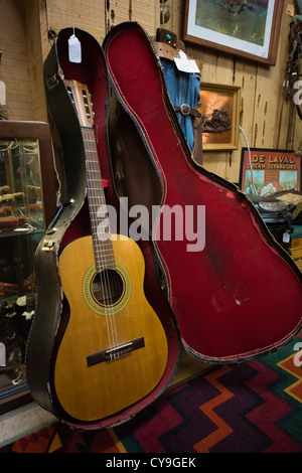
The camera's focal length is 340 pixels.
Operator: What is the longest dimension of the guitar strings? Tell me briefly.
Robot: I'd guess 657 millimeters.
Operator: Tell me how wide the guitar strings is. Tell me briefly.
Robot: 47 millimeters or so.
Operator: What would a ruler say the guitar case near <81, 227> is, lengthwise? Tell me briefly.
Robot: I'd say 1175 millimeters.
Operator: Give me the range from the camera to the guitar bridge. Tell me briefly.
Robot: Roughly 950 millimeters from the viewpoint.
